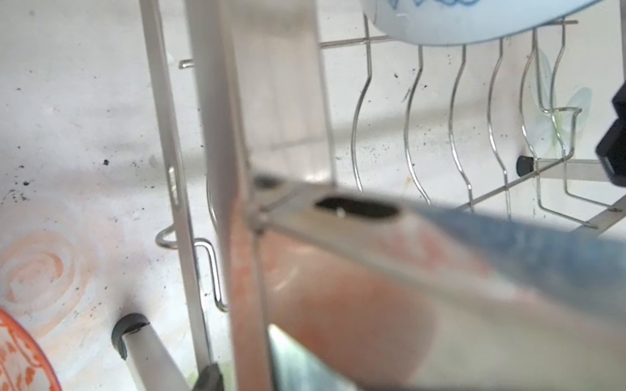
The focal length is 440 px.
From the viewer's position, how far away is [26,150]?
0.158 metres

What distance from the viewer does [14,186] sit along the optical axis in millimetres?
157

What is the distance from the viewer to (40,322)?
16.9cm

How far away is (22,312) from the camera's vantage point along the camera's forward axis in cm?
16.5

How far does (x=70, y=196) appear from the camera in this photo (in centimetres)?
17.0

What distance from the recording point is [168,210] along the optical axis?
0.194m

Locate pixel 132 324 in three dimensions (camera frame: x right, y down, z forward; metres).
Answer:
(-0.078, 0.050, 0.190)

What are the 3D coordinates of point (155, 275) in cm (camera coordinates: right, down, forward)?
(-7.0, 3.2, 19.5)

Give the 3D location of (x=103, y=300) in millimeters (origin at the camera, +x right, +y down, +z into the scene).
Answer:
(-88, 40, 183)

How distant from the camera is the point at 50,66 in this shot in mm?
159

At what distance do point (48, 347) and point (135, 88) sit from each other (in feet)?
0.334

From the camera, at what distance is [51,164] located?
0.164m

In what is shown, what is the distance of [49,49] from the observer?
15.8 centimetres
